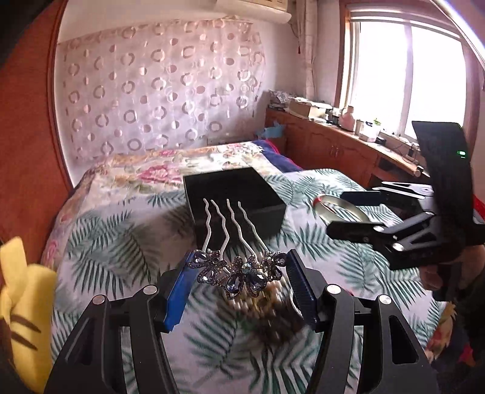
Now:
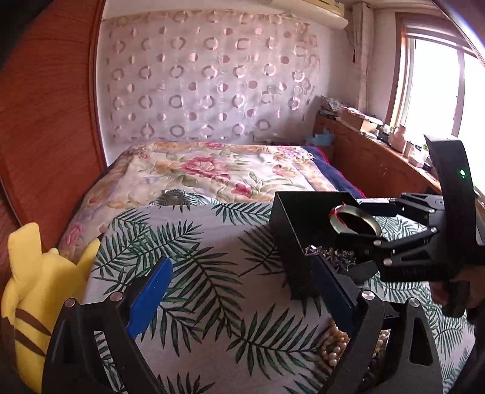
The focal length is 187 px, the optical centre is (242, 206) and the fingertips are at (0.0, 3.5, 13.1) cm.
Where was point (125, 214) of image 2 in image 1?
[85, 215]
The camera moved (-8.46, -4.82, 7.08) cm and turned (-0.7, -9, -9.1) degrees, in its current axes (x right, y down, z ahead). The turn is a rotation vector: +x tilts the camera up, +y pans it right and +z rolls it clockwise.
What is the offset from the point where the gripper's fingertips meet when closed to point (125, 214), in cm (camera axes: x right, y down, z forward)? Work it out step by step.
In image 1: (85, 215)
Lens distortion: too large to triangulate
Depth ≈ 26.1 cm
Right of the camera ≈ -19.0 cm
Down from the camera ≈ 1.3 cm
From the fingertips = (right, down, depth) - fingertips = (-19.0, 1.3, 26.1) - (0.0, 3.5, 13.1) = (-19.0, -2.2, 13.0) cm
If I closed now, would that point be between the fingertips? no
